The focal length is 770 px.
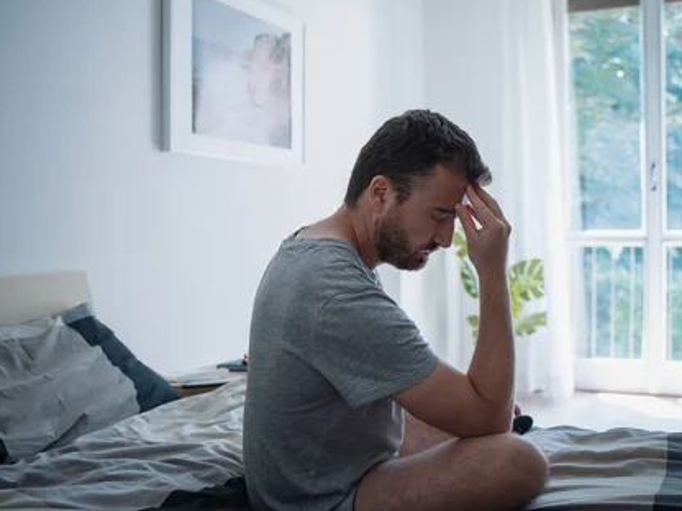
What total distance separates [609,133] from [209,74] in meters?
2.53

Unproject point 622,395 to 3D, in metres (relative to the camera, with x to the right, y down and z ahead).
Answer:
(1.54, 0.77, 4.18)

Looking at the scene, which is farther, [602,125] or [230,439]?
[602,125]

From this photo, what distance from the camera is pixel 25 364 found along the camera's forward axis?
172cm

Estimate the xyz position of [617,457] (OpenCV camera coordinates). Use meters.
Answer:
(0.51, 0.37, 1.40)

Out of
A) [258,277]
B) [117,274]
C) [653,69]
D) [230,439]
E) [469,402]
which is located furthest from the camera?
[653,69]

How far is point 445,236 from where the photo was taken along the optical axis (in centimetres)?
143

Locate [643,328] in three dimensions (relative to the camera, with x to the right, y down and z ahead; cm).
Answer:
(168, 40, 422)

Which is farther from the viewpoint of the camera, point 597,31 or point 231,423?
point 597,31

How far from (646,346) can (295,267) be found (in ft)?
11.4

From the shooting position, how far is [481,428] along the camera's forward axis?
1.18 m

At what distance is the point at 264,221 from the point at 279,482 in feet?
6.50

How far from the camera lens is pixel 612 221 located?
4.33 meters

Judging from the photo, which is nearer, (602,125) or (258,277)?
(258,277)

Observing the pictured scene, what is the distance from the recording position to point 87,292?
86.9 inches

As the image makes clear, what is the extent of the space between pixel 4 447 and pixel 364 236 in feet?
2.63

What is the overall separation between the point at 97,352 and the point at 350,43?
2.40 metres

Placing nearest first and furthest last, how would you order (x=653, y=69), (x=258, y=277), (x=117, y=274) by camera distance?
(x=117, y=274) → (x=258, y=277) → (x=653, y=69)

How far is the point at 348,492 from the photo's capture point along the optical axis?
1250mm

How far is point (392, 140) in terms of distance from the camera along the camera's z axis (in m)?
1.37

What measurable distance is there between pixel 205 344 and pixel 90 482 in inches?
57.6

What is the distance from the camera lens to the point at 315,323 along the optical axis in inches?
46.6

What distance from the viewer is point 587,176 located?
4.36m
